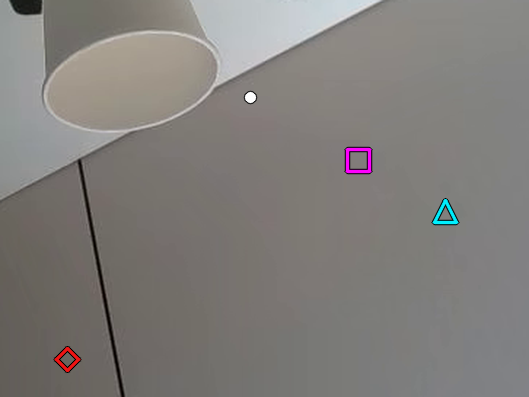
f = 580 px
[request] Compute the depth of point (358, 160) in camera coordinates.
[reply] 45.3 centimeters
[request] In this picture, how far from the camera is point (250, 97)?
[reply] 50.1 centimeters
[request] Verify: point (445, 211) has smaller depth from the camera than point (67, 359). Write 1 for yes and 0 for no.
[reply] 1
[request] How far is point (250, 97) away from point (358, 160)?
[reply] 11.2 centimeters
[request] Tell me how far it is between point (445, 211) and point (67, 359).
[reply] 35.4 centimeters
